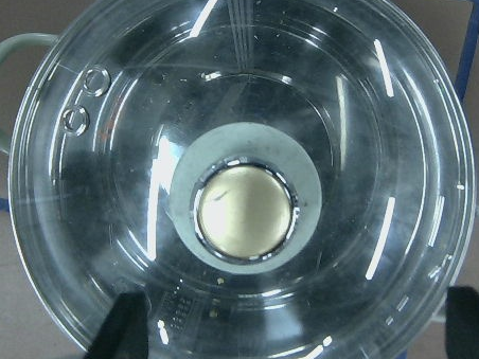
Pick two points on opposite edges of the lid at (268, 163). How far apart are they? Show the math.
Physical size ≈ 24.2 cm
Edges: (11, 163), (473, 163)
Size in pixels = 473 - 11 = 462 px
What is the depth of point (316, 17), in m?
0.276
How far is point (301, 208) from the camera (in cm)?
21.8
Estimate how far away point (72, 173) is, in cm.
28.1
